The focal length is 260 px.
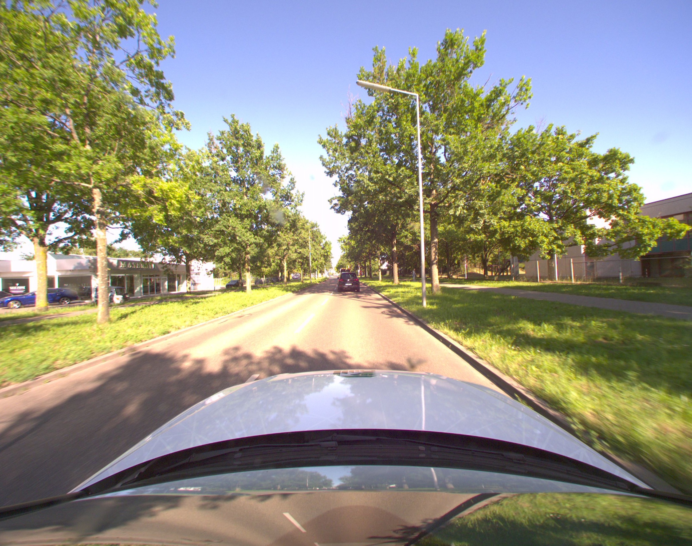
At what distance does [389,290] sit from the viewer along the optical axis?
18507mm

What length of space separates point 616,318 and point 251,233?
1945 centimetres

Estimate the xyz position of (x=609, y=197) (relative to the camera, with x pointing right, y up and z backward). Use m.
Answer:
(16.10, 4.57, -16.11)

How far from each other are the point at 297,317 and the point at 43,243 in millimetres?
15515

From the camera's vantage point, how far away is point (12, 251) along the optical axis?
13.6 m

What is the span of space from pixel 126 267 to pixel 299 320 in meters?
33.0

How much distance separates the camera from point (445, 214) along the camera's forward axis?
47.2 feet

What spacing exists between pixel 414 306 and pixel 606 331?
5.29 metres

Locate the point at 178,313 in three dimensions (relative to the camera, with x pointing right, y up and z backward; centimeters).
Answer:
(-683, -166, -1027)

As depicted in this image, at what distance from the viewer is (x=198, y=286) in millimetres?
52415

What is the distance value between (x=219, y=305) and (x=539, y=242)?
19.8 meters

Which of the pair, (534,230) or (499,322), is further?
(534,230)

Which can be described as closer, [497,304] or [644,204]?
[497,304]

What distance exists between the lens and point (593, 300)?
9.46m

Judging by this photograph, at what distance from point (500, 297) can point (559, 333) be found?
20.2 ft

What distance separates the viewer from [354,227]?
1386 inches

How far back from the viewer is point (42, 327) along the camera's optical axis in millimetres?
8041

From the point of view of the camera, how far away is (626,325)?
18.8ft

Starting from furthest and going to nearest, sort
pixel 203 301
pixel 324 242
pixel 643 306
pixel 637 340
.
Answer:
pixel 324 242
pixel 203 301
pixel 643 306
pixel 637 340

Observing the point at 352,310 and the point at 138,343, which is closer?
the point at 138,343

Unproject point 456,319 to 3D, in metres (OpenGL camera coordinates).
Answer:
(3.05, -1.36, -7.43)

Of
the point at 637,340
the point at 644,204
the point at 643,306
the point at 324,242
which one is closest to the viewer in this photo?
the point at 637,340

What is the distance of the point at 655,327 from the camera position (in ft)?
17.2
